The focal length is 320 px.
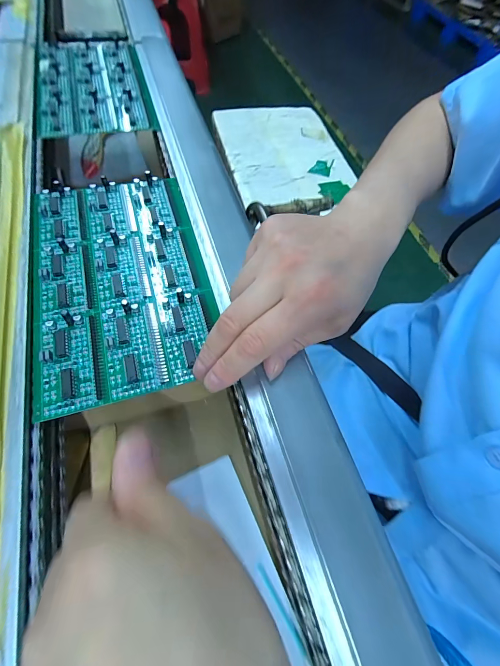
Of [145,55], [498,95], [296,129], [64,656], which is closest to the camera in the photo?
[64,656]

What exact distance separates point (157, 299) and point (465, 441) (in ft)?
0.74

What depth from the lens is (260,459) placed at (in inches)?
7.38

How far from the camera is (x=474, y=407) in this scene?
196 mm

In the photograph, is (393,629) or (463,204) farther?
(463,204)

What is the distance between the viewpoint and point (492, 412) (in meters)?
0.18

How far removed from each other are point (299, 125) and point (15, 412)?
0.94 meters

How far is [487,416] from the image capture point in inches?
7.34

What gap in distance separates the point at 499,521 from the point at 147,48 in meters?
0.62

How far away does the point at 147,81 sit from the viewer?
391 mm

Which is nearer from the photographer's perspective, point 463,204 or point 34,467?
point 34,467

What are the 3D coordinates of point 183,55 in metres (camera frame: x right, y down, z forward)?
(-0.369, -1.542, 1.759)

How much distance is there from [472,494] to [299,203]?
29.9 centimetres

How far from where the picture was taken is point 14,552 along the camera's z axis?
6.09 inches

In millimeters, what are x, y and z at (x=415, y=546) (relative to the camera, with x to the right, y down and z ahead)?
(131, 169, 251)

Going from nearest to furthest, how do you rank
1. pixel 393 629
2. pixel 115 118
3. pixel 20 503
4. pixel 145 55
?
pixel 393 629 → pixel 20 503 → pixel 115 118 → pixel 145 55

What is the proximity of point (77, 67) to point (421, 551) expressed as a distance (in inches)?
24.61

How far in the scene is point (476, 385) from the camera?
0.20 metres

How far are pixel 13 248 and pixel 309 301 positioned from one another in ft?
0.72

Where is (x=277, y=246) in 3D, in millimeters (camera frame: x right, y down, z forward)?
(16, -48, 178)

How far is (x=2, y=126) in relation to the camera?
302 millimetres

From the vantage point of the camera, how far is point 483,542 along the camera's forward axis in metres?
0.18

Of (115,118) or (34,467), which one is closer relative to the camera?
(34,467)
